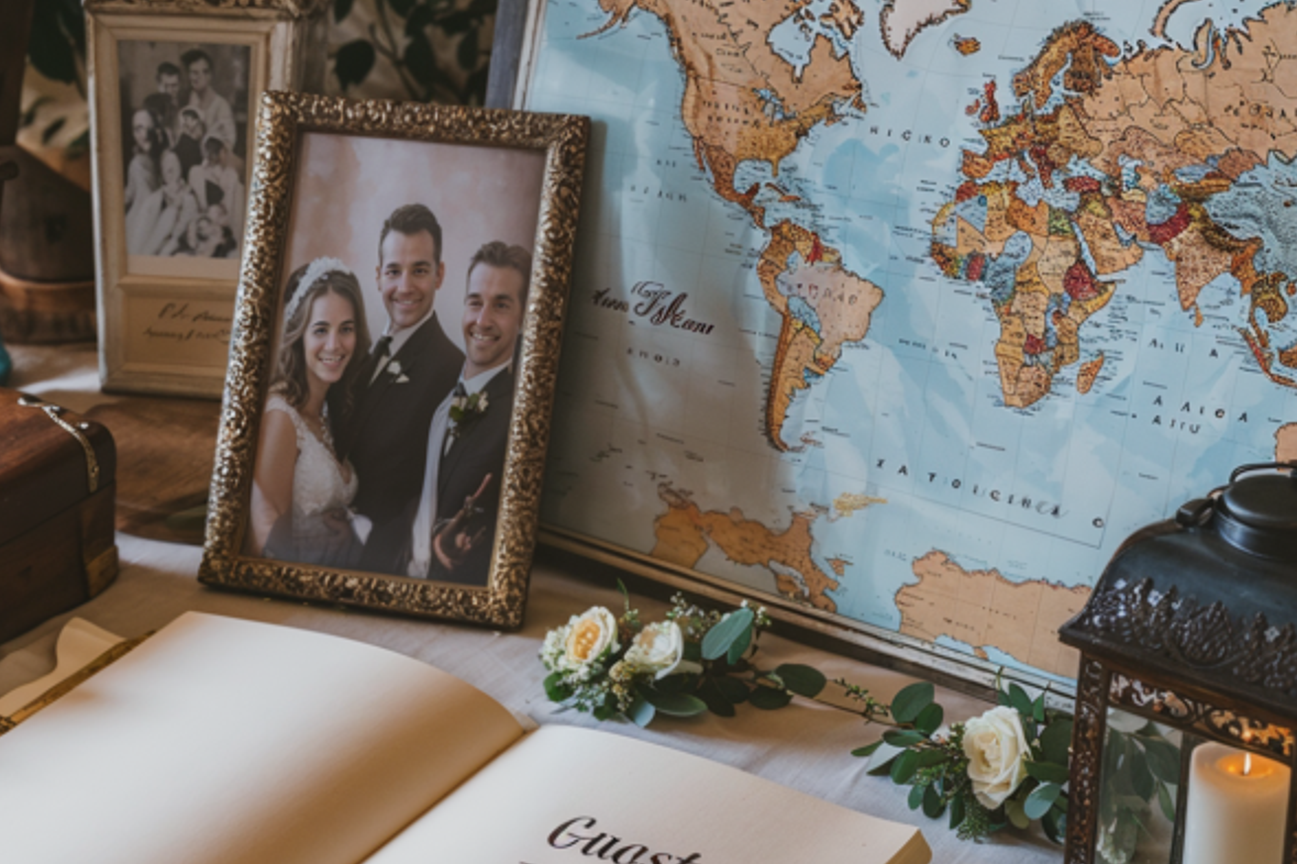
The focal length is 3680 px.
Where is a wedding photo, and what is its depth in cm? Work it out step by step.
Pixel: (398, 357)
Opposite edges: (363, 577), (434, 108)
Size in the image = √((434 − 363)² + (577 − 108)²) = 474 px
Actual size ≈ 21.6 cm
Depth = focal length × actual size / size in the image = 3680 × 21.6 / 474 = 167.7 cm
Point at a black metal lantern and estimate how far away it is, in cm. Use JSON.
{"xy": [1258, 770], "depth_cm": 138.0}
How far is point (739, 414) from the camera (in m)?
1.658
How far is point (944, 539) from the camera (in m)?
1.609
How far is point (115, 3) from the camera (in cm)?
177.5
